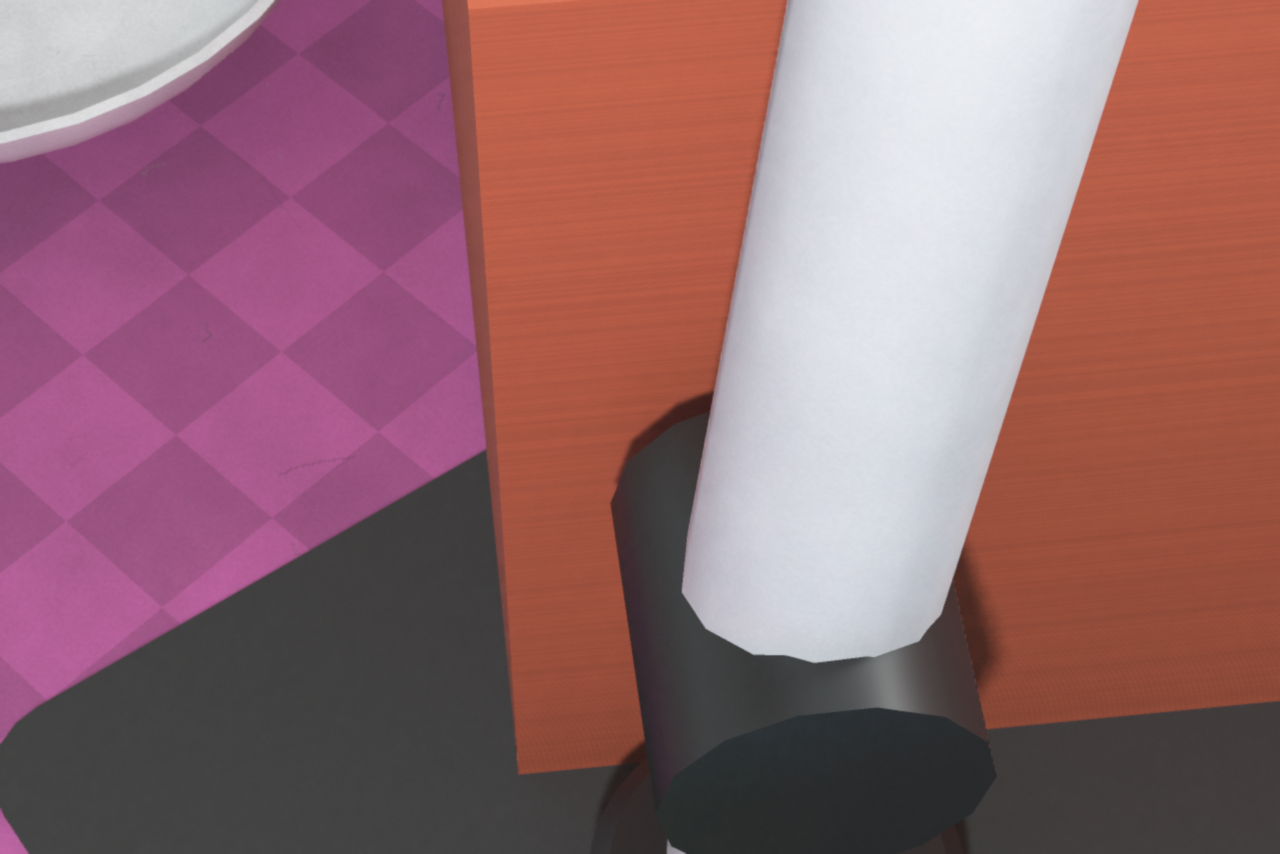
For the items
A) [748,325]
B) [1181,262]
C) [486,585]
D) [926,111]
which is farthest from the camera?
[486,585]

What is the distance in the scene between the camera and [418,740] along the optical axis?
60.9 cm

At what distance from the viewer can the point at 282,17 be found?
0.72 metres

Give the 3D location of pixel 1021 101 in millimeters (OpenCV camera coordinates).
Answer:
(44, -37, 354)

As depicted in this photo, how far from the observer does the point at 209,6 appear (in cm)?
70.7

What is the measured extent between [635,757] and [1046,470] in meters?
0.11

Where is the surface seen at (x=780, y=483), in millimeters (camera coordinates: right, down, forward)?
(19, 8, 423)

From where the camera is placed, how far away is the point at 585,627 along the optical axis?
56.1 cm

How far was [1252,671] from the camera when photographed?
603mm

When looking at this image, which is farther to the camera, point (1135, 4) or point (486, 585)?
point (486, 585)

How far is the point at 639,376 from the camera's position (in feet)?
1.64

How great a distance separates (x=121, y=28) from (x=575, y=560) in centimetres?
23.2

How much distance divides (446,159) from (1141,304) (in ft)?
0.78

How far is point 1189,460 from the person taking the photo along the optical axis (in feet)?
1.76

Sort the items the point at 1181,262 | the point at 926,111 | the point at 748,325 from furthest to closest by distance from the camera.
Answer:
1. the point at 1181,262
2. the point at 748,325
3. the point at 926,111

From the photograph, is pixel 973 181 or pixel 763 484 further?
pixel 763 484

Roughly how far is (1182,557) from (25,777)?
0.746ft

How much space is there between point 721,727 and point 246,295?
0.25 m

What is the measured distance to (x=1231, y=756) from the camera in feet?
1.99

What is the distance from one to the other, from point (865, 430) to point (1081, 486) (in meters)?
0.14

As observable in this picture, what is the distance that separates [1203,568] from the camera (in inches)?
22.38

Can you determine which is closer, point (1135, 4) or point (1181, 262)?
point (1135, 4)

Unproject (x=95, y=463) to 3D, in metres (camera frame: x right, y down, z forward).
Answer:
(-0.114, 0.008, 0.648)
